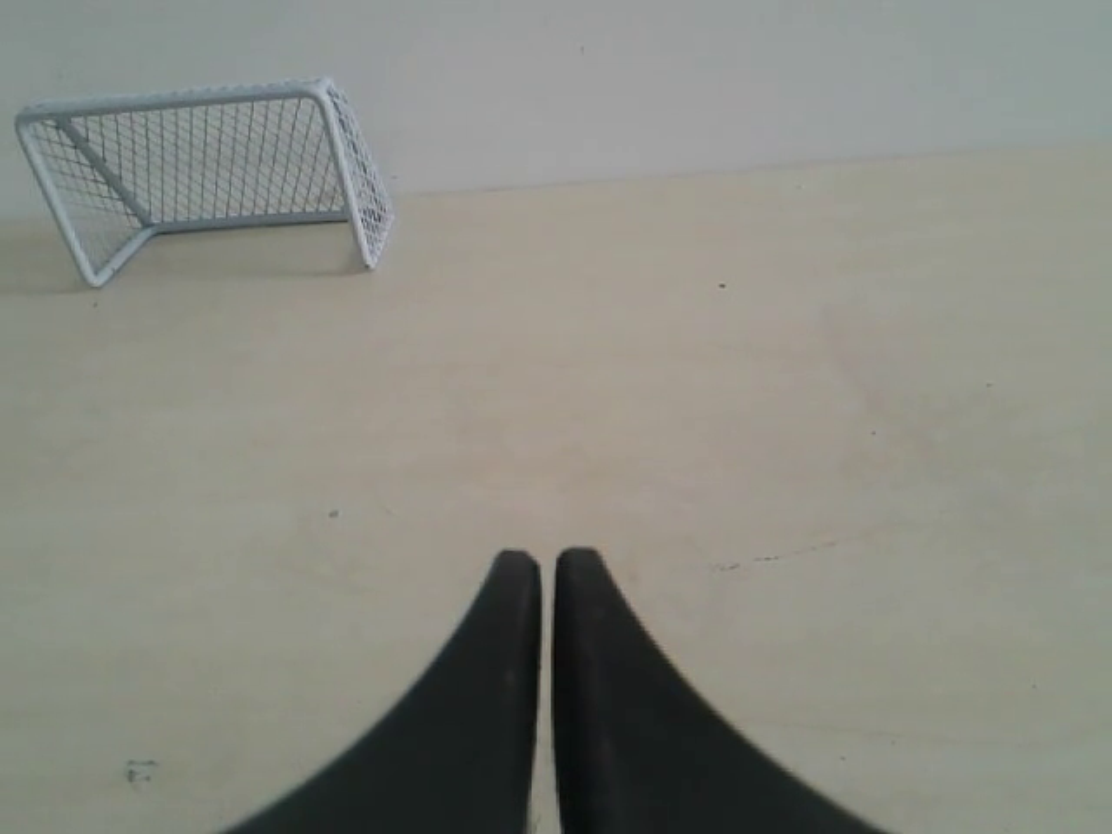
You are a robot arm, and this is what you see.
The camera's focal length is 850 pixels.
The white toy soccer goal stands five inches high.
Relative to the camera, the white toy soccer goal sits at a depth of twenty-four inches.
